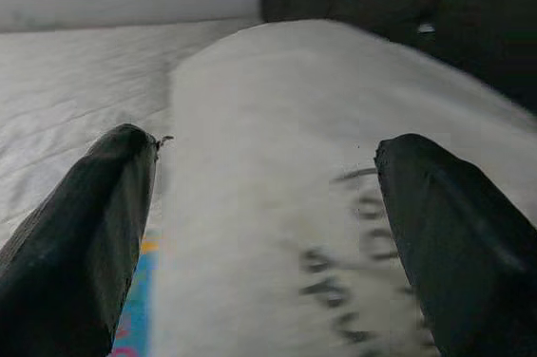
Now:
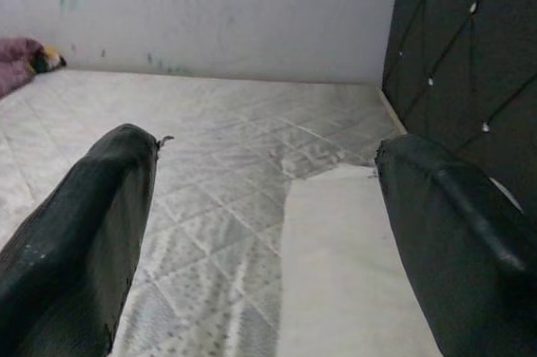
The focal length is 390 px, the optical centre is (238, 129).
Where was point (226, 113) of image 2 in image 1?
[107, 49]
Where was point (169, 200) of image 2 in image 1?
[49, 109]
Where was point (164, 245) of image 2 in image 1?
[46, 137]
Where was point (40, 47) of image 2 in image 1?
out of view
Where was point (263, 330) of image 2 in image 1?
[155, 171]
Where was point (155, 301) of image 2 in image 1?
[39, 173]
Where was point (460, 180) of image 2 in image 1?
on the gripper
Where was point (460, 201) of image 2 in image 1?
on the gripper
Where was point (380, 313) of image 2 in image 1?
[242, 75]
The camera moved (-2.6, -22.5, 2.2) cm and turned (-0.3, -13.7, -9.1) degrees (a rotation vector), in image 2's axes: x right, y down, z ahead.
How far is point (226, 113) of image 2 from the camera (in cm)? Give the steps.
In image 1: (107, 49)
Lens distortion: small
With the camera's turn undone = (107, 49) rotated by (0.3, 13.7, 9.1) degrees = (218, 39)
Parallax in y = 39 - 113 = -74 px
Pixels from centre = 39 - 129 = -90 px
Depth = (focal length · move down - pixels from centre · move ahead) / parallax = (390 · (-22.5) - (-90) · 2.2) / (-74) = (-8775 - (-198)) / (-74) = -8577 / (-74) = 115.9 cm
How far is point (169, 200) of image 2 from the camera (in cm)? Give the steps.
In image 1: (49, 109)
Lens distortion: small
With the camera's turn undone = (49, 109) rotated by (0.3, 13.7, 9.1) degrees = (159, 88)
Parallax in y = 88 - 200 = -112 px
Pixels from centre = 88 - 129 = -41 px
Depth = (focal length · move down - pixels from centre · move ahead) / parallax = (390 · (-22.5) - (-41) · 2.2) / (-112) = (-8775 - (-90.2)) / (-112) = -8684.8 / (-112) = 77.5 cm
